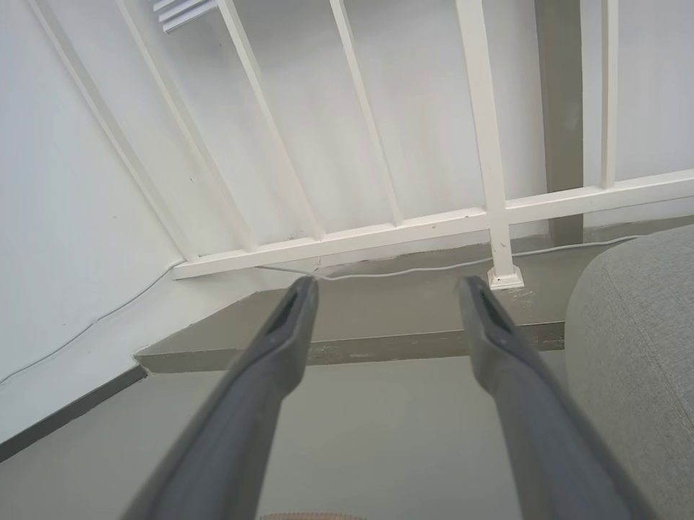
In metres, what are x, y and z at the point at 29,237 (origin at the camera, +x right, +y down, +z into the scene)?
(-0.717, -0.050, 0.829)

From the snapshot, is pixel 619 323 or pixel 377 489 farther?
pixel 377 489

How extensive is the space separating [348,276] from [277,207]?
312 mm

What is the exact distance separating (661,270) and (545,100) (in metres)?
0.545

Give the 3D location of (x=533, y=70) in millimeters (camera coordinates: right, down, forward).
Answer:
(415, -424, 748)

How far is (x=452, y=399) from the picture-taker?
25.17 inches

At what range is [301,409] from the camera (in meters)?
0.747

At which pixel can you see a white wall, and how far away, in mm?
(22, 217), 812 mm

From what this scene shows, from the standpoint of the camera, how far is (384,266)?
39.11 inches

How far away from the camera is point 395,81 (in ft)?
2.731

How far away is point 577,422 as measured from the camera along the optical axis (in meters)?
0.059

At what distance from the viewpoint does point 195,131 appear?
79.1cm

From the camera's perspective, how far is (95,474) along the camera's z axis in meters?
0.790

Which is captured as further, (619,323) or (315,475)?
(315,475)

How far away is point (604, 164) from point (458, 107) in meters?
0.363

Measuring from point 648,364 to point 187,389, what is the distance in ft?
3.169

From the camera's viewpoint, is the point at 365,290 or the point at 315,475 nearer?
the point at 315,475

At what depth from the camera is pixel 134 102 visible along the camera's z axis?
0.837 m
